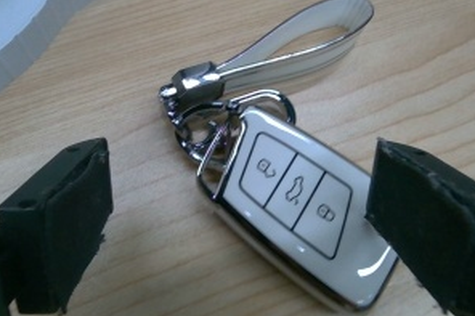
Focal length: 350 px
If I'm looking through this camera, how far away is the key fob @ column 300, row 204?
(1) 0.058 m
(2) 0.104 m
(2)
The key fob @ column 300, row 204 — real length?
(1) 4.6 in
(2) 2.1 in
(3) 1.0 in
(2)
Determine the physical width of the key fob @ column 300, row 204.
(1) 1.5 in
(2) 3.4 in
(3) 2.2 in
(1)
